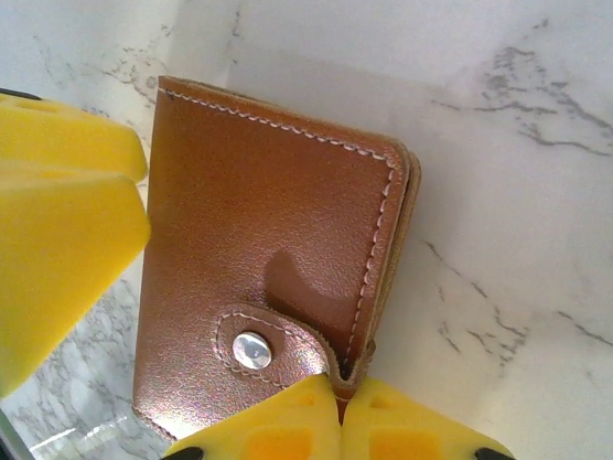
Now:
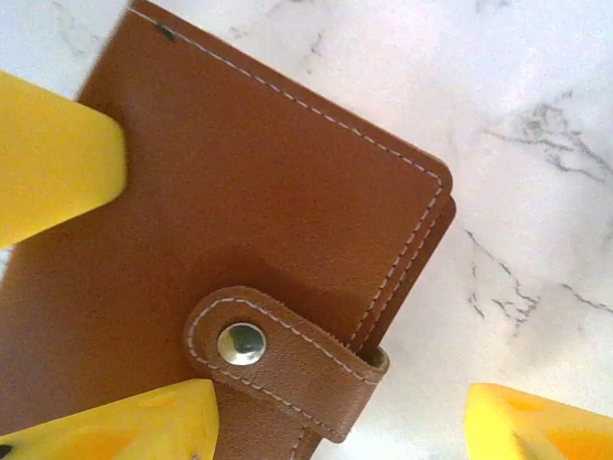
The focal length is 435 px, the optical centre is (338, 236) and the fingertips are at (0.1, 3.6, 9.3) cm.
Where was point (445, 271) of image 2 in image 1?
[408, 295]
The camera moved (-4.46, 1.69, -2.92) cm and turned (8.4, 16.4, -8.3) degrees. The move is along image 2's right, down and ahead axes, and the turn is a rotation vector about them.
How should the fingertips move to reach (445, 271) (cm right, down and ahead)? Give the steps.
Same point in image 1: (408, 295)
Lens distortion: small
Corrected for the turn = (408, 295) rotated by (-8.4, -16.4, 8.3) degrees = (269, 362)
Shift in x = 269 - 445 = -176 px
Pixels from centre = 269 - 338 = -69 px
Depth = (focal length × move right - pixels from centre × move ahead) / shift = (435 × (-4.46) - (-69) × (-2.92)) / (-176) = (-1940.1 - 201.48) / (-176) = -2141.58 / (-176) = 12.2 cm
Right of the camera = (x - centre x) × depth / focal length = (445 - 338) × 12.2 / 435 = 3.0 cm
Down from the camera = (y - centre y) × depth / focal length = (271 - 236) × 12.2 / 435 = 1.0 cm
From the fingertips = (right, down, depth) - fingertips = (3.0, 1.0, 12.2) - (0.1, 3.6, 9.3) = (2.9, -2.6, 2.9) cm
Between the fingers? no
